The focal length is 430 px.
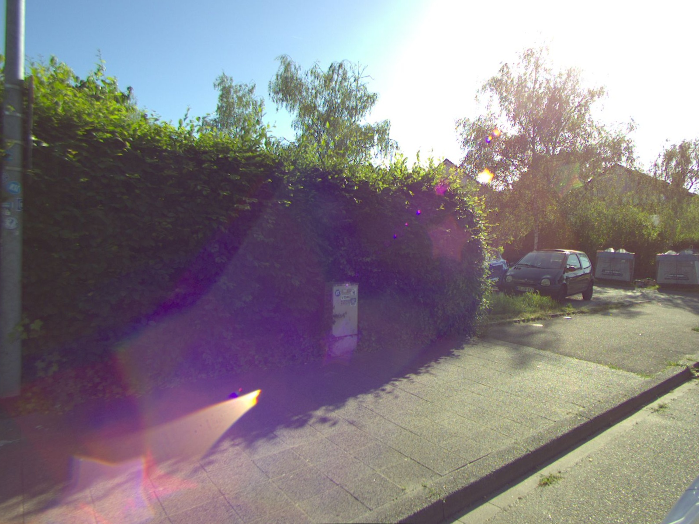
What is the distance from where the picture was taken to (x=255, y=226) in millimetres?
4728

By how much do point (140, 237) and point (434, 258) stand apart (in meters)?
4.09

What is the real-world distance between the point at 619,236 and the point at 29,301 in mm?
27884

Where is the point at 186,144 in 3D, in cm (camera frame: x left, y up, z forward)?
(178, 124, 482)

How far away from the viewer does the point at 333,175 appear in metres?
5.65

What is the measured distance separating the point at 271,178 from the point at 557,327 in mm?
5746

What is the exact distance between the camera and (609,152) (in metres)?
21.4

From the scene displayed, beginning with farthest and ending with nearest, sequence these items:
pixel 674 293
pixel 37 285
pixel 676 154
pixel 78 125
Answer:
pixel 676 154, pixel 674 293, pixel 78 125, pixel 37 285

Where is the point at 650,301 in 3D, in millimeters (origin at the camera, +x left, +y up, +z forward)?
(-8916, -1111, 12518)

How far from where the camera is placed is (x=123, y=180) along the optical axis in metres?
4.10

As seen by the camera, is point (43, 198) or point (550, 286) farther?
point (550, 286)

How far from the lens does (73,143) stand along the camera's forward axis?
12.9 ft

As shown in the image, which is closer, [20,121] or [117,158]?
[20,121]

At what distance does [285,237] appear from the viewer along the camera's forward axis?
517 centimetres

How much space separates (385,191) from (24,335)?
4.24 m

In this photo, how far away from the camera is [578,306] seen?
10.2 m

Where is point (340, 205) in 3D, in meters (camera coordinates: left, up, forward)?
(0.11, 0.68, 5.47)

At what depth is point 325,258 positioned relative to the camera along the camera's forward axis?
19.0 ft

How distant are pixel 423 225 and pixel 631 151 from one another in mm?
22180

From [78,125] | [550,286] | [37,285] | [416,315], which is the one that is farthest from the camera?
[550,286]

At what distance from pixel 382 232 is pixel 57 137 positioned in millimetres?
3765

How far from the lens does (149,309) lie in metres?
4.87

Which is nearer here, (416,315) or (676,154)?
(416,315)
